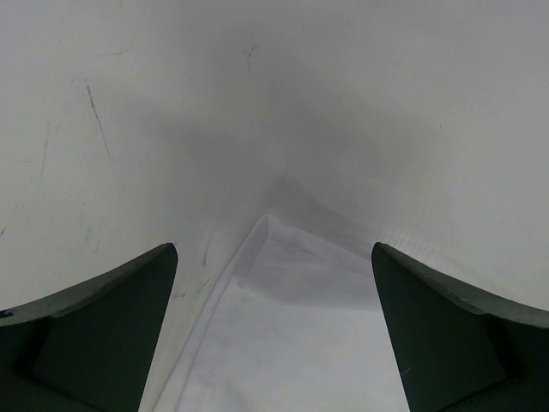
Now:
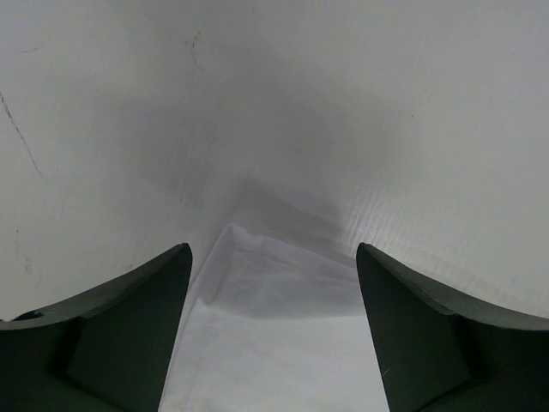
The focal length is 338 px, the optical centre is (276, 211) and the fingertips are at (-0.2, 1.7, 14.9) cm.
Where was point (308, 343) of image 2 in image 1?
[329, 333]
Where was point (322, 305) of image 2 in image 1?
[344, 297]
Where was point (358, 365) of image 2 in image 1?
[377, 360]
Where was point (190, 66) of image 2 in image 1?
[245, 73]
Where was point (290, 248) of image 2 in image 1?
[317, 241]
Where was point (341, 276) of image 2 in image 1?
[364, 271]
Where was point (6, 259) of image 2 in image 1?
[71, 227]
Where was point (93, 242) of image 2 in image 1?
[144, 219]
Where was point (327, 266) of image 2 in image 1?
[351, 260]
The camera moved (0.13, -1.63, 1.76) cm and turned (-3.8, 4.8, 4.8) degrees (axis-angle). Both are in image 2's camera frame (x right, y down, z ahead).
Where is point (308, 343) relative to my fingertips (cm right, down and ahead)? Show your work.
In image 1: (329, 333)
Lens distortion: small
Without the rotation = (329, 333) rotated by (3.8, -4.8, -4.8) degrees = (308, 304)
Shift in y = 304 - 343 = -39 px
Pixels from centre = 304 - 211 = 93 px
Depth = (focal length * move down - pixels from centre * move ahead) / shift = (338 * (-1.63) - 93 * 1.76) / (-39) = (-550.94 - 163.68) / (-39) = -714.62 / (-39) = 18.3 cm
Right of the camera = (x - centre x) * depth / focal length = (308 - 276) * 18.3 / 338 = 1.7 cm
Down from the camera = (y - centre y) * depth / focal length = (343 - 211) * 18.3 / 338 = 7.1 cm
Offset = (right, down, depth) - fingertips = (1.7, 7.1, 18.3) - (-0.2, 1.7, 14.9) = (1.9, 5.4, 3.4) cm
If I closed now, would that point be between the fingertips? no
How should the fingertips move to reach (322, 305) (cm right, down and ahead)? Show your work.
In image 1: (344, 297)
Lens distortion: small
Without the rotation = (344, 297) rotated by (3.8, -4.8, -4.8) degrees = (320, 268)
Shift in y = 268 - 305 = -37 px
Pixels from centre = 268 - 211 = 57 px
Depth = (focal length * move down - pixels from centre * move ahead) / shift = (338 * (-1.63) - 57 * 1.76) / (-37) = (-550.94 - 100.32) / (-37) = -651.26 / (-37) = 17.6 cm
Right of the camera = (x - centre x) * depth / focal length = (322 - 276) * 17.6 / 338 = 2.4 cm
Down from the camera = (y - centre y) * depth / focal length = (305 - 211) * 17.6 / 338 = 4.9 cm
Offset = (right, down, depth) - fingertips = (2.4, 4.9, 17.6) - (-0.2, 1.7, 14.9) = (2.6, 3.2, 2.7) cm
If I closed now, would that point be between the fingertips? no
